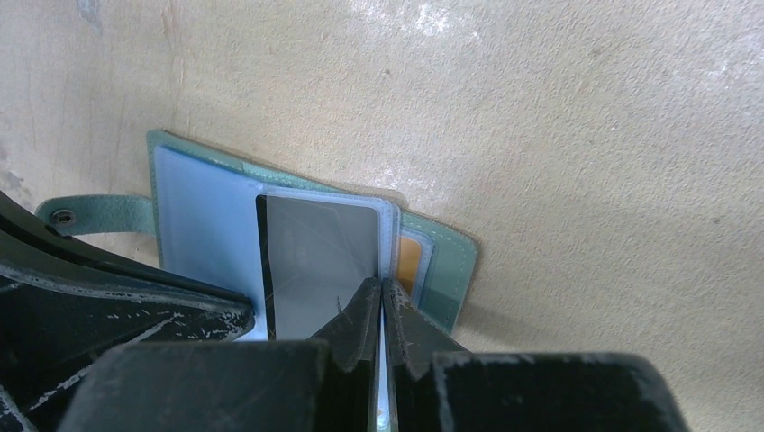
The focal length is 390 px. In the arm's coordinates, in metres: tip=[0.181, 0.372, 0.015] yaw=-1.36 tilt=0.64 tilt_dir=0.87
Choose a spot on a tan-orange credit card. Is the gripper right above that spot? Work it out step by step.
Tan-orange credit card: pixel (409, 256)
Spot straight below the gripper: (393, 280)
Gap right in the image ≈ 0.008 m
Gap up in the image ≈ 0.014 m
Image right, in the arm's axes = (cos(yaw), sin(yaw)) = (cos(-1.36), sin(-1.36)) = (0.209, -0.978)
Image up, in the arm's axes = (-sin(yaw), cos(yaw)) = (0.978, 0.209)
Move = gap right × image right + gap up × image up = 0.008 × (0.209, -0.978) + 0.014 × (0.978, 0.209) = (0.015, -0.005) m
Target = tip + move = (0.181, 0.372) + (0.015, -0.005) = (0.196, 0.367) m
Length of the move = √(0.015² + (-0.005)²) = 0.016 m
Lined up (within 0.02 m)? 0.016 < 0.02, so yes
